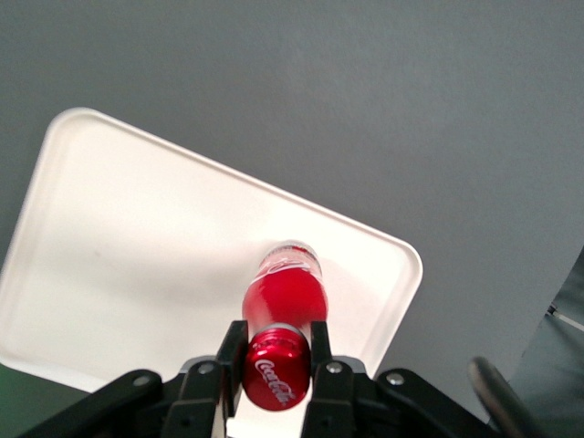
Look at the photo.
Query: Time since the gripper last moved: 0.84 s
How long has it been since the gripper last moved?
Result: It has been 0.84 s since the gripper last moved.
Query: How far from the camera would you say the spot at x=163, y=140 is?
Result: 0.318 meters
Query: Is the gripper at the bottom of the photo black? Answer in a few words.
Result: Yes, it is black.
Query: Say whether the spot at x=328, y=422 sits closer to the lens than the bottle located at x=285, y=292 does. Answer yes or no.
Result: Yes
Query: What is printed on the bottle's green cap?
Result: The bottle's cap is red, not green, and it has white Coca-Cola lettering on it.
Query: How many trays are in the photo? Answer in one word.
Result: One
